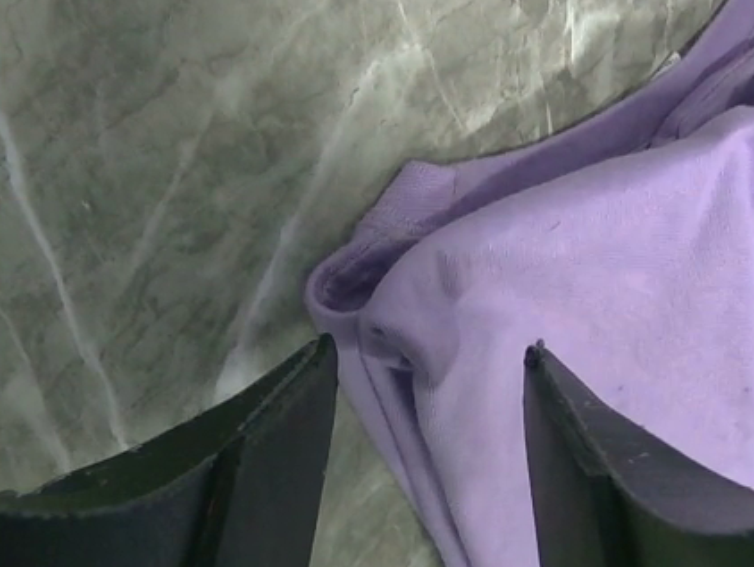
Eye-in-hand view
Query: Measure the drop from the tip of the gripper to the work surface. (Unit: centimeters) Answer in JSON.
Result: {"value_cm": 3.7}
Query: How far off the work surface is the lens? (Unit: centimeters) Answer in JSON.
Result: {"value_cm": 14.4}
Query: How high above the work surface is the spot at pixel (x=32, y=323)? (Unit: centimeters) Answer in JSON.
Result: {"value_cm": 0.0}
